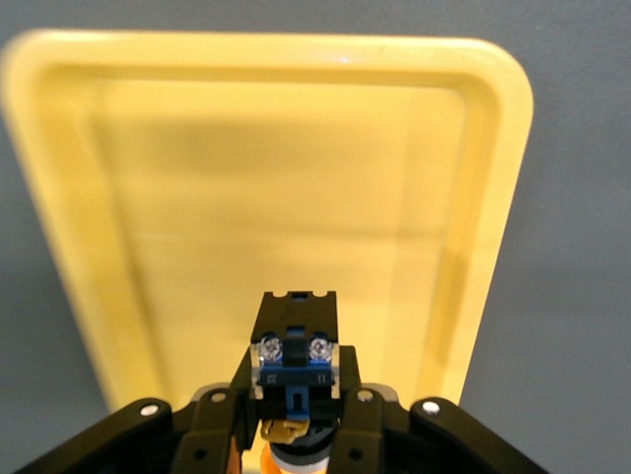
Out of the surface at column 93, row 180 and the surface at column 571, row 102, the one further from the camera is the surface at column 93, row 180.
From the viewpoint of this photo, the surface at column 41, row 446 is three hundred eighty-six millimetres away.
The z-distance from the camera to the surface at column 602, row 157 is two hundred thirteen millimetres.
